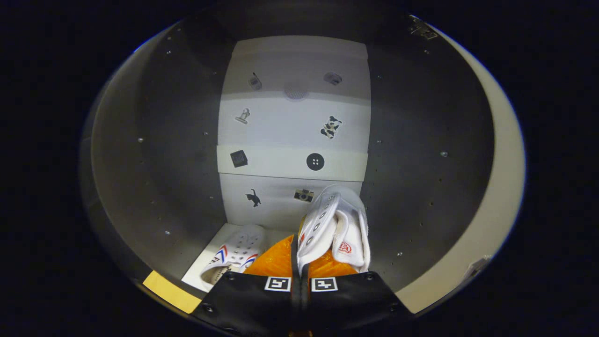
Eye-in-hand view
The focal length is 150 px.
So is the back panel at pixel (292,126) further from the camera than 52 cm, would you say? Write 1 for yes and 0 for no. -> 0
So is the spot at pixel (391,140) further from the camera than 48 cm, would you say? Write 1 for yes and 0 for no. -> 0
So is the spot at pixel (287,202) further from the camera than 20 cm, would you say? Write 1 for yes and 0 for no. -> 1
So is the shoe cabinet at pixel (178,154) further from the camera than 40 cm, would you say? Write 1 for yes and 0 for no. -> 0
